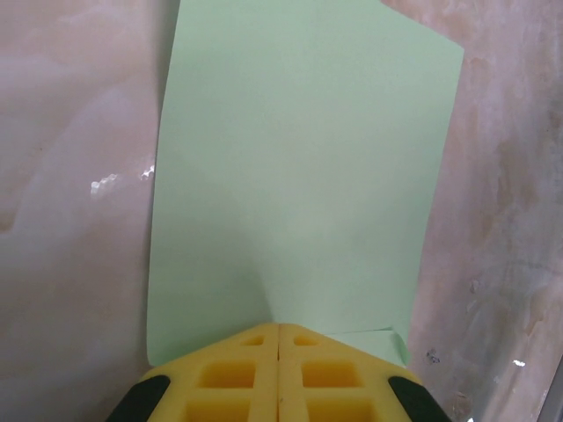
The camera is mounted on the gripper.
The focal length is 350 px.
### Of the two, the surface at x=511, y=167 and the surface at x=245, y=116, which one is farther back? Reply in plain English.
The surface at x=511, y=167 is more distant.

### Tell me the distance between the paper located at x=299, y=176 and the surface at x=531, y=125. [inches] Reply in plain English.
Best guess: 7.7 inches.

### Camera-to-paper located at x=299, y=176 range? [inches] Reply in plain English.
I'd say 3.9 inches.

### Distance between the surface at x=214, y=323 and the surface at x=549, y=41 please
[inches] Reply in plain English.
Just about 11.1 inches.

### How much distance separates the camera from the surface at x=332, y=218? [inches] Reply in plain English.
That's 4.3 inches.

### What is the true 3D distance from the surface at x=332, y=218 to the surface at x=511, y=167? [inches] Reply in plain English.
Around 5.8 inches.

### Tell me the distance from the viewpoint to the surface at x=214, y=323. [inches] Reply in plain English.
Close to 3.4 inches.

